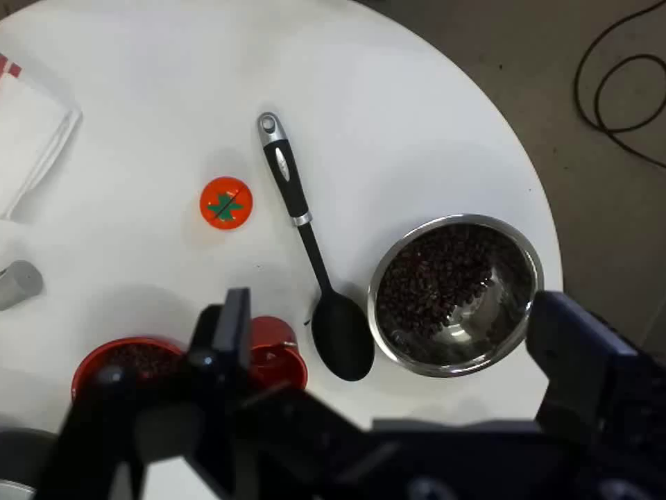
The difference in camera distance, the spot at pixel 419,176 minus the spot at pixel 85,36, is 102mm.
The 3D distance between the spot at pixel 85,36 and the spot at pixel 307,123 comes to 247mm.
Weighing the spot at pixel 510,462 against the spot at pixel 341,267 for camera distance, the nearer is the spot at pixel 510,462.
